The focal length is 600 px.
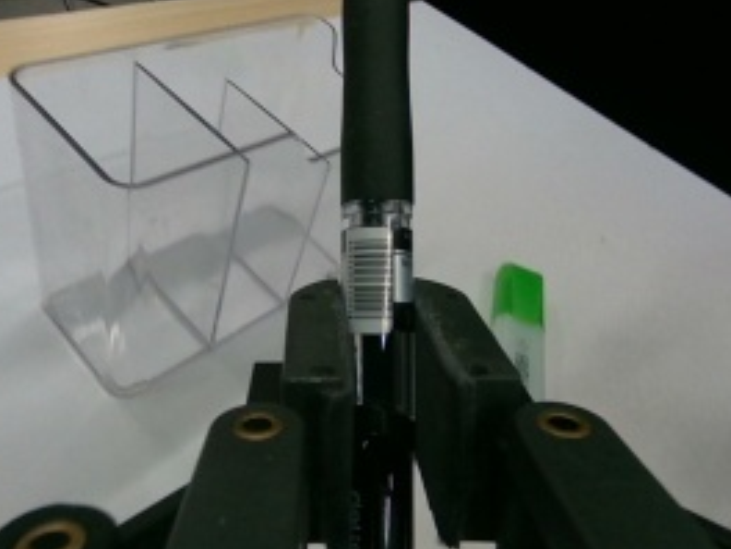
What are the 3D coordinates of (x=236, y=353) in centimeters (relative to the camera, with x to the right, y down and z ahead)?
(-5.4, 3.3, 24.6)

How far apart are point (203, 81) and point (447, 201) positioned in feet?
0.60

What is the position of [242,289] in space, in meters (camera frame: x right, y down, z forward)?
(-0.048, 0.006, 0.230)

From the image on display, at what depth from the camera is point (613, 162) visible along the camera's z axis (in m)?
0.47

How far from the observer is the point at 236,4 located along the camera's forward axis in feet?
1.71

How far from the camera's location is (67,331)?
0.22m

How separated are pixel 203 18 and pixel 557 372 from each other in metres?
0.39

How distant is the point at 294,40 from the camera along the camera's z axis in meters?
0.25

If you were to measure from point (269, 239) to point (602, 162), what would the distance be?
32.8cm

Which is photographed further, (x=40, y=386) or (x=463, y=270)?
(x=463, y=270)

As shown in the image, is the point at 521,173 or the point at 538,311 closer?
the point at 538,311

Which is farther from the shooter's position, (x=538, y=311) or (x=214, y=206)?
(x=538, y=311)

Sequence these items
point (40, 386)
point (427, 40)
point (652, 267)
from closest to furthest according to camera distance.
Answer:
point (40, 386), point (652, 267), point (427, 40)

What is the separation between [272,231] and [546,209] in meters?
0.23

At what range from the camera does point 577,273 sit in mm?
354

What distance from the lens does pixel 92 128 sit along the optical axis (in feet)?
0.64

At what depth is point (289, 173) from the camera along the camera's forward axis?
0.20 metres

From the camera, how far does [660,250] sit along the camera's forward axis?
39.8 centimetres

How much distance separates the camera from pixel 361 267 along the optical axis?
0.08 meters

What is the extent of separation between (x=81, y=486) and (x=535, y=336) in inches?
7.92

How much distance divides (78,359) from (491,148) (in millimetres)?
308

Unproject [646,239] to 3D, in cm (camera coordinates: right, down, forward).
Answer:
(18.1, -2.2, 40.2)

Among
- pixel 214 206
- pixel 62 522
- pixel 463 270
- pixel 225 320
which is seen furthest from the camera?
pixel 463 270
